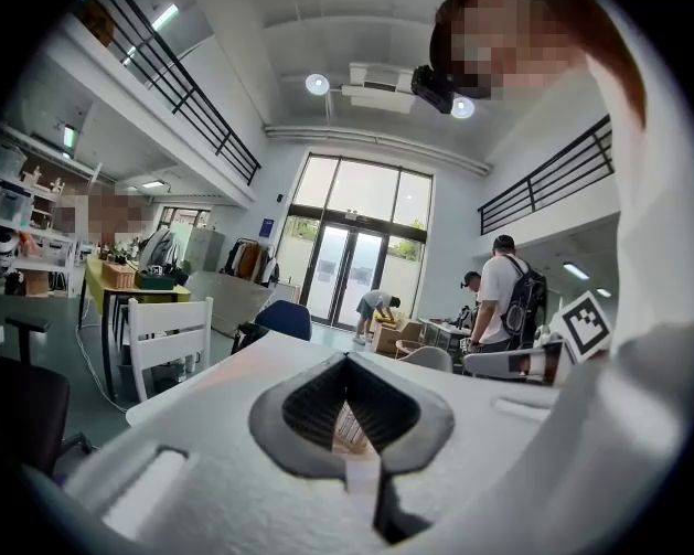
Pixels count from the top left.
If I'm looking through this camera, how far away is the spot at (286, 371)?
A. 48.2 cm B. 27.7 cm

A

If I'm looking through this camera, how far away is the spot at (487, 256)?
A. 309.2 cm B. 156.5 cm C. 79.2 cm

A

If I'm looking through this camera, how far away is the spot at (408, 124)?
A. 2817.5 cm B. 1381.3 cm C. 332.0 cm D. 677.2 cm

C

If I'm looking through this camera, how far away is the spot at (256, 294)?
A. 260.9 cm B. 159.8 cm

A

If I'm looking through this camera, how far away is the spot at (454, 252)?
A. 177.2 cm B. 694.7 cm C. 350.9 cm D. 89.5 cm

C

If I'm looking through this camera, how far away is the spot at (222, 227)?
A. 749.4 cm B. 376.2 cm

B

